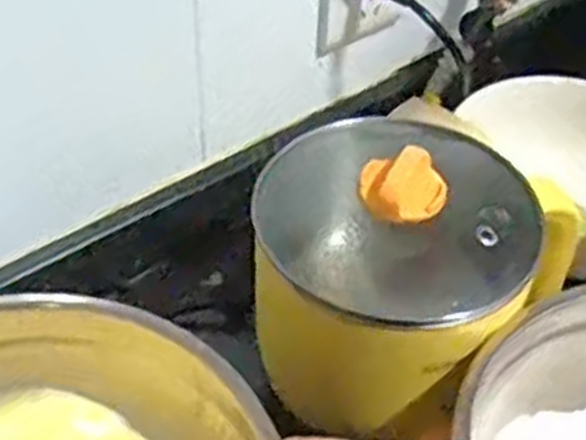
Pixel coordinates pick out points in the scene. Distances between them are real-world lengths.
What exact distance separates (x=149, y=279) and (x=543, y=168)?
1.140 feet

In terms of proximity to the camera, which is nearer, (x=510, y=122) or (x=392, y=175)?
(x=392, y=175)

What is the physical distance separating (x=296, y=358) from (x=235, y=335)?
0.455ft

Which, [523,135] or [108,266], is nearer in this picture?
[108,266]

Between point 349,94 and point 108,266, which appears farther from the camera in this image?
point 349,94

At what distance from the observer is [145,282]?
0.688m

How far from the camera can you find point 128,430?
1.691 ft

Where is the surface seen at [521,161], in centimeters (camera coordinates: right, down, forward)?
(19.6, -5.0, 80.4)

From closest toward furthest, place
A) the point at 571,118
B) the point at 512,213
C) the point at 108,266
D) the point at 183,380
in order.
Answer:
the point at 183,380, the point at 512,213, the point at 108,266, the point at 571,118

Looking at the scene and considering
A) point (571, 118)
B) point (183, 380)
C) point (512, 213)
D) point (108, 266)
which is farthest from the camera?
point (571, 118)

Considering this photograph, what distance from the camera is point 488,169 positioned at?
22.31 inches

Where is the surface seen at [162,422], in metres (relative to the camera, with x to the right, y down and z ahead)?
(-0.071, 0.110, 0.511)

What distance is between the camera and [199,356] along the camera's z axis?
18.39 inches

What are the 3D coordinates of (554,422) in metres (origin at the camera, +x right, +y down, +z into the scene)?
(0.163, 0.126, 0.586)

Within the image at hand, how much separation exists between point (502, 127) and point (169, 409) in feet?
1.399

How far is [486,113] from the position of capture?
2.641 ft

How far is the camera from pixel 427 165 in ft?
1.768

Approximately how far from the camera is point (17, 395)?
518 millimetres

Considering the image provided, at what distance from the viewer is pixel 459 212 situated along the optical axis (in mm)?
550

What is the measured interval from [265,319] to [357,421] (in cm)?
8.5

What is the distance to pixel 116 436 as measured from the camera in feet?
1.677

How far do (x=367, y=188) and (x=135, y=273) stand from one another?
0.225 meters

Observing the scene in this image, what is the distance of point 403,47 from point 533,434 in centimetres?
35.1
